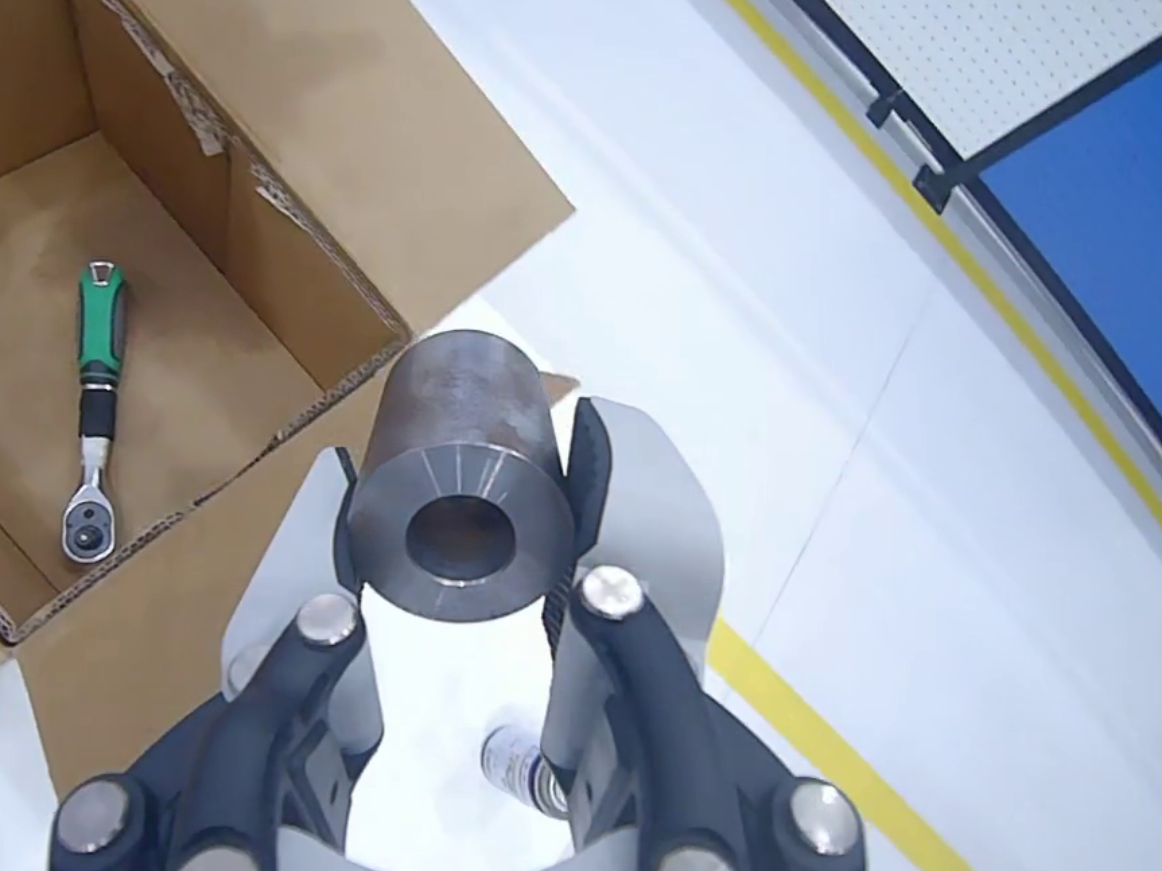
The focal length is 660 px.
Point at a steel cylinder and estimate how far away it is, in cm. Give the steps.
Pixel: (462, 520)
Edges: (353, 499), (558, 456)
Size in pixels = √((558 − 353)² + (499 − 456)²) = 209 px
True size ≈ 3.5 cm
Depth = focal length × true size ÷ size in pixels = 660 × 3.5 ÷ 209 = 11.1 cm
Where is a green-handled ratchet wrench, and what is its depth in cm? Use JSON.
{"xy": [92, 535], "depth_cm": 39.5}
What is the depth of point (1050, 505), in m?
1.874
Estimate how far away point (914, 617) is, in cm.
152.0
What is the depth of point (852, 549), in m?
1.499
